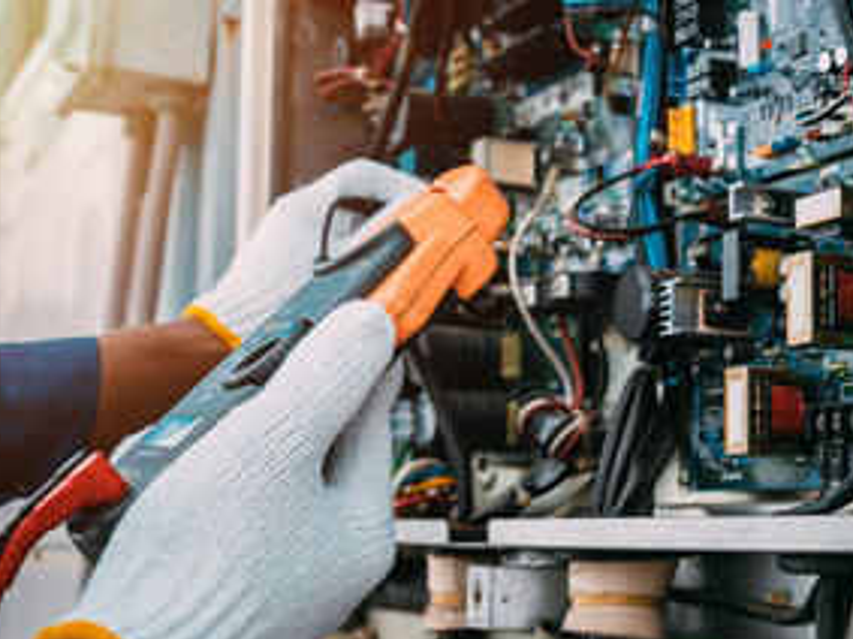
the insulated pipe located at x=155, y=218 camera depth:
1.482 m
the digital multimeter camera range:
0.907 m
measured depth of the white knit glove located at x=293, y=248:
1.040 m
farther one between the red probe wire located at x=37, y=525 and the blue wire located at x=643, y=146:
the blue wire
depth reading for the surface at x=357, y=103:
1.225 m
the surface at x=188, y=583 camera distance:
0.760 m
